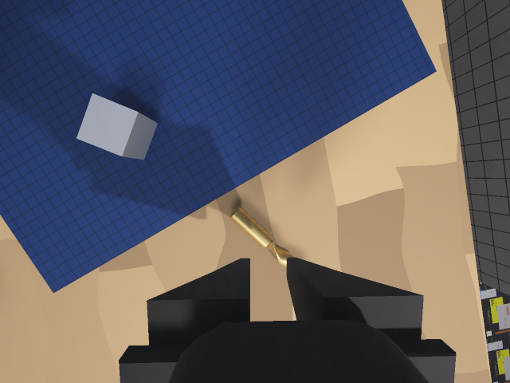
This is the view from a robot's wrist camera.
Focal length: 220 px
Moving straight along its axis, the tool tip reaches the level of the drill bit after 37 millimeters.
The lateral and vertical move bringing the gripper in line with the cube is 97 millimeters to the left and 85 millimeters up.
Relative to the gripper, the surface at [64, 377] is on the left.
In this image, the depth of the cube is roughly 144 millimeters.
